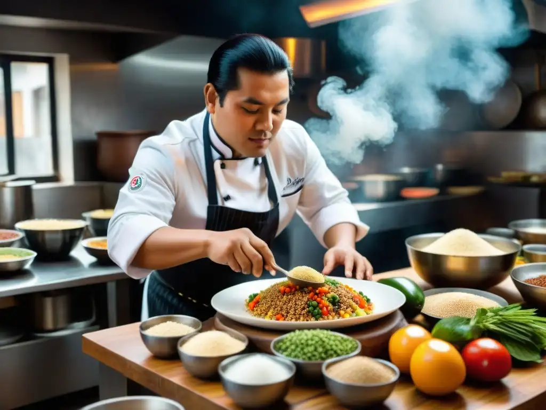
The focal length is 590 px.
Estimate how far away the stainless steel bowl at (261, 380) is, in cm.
112.6
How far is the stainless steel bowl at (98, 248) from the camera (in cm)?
291.0
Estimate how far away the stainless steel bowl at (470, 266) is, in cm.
198.7
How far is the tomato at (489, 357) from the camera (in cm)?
129.7
